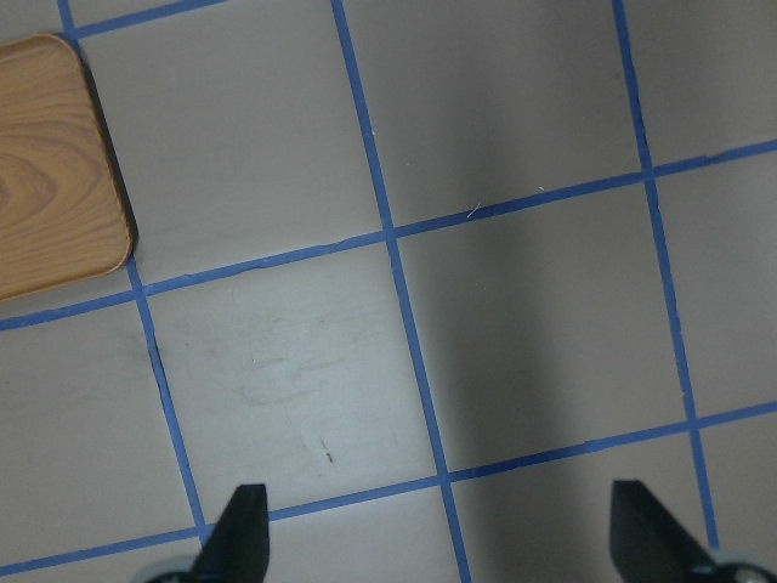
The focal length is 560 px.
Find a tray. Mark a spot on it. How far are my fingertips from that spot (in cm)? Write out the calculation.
Where the fingertips would meet: pixel (435, 495), depth ≈ 16.0 cm
Tray: pixel (49, 170), depth ≈ 51.4 cm
Forward = object depth - fingertip depth = 51.4 - 16.0 = 35.4 cm
Right of the fingertips ≈ -32.8 cm
Down from the fingertips ≈ -16.9 cm
Straight-line distance = √(forward² + right² + down²) = √(35.4² + (-32.8)² + (-16.9)²) = 51.1 cm
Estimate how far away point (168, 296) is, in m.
0.526
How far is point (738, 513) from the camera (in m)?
0.538
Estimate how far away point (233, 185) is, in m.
0.516
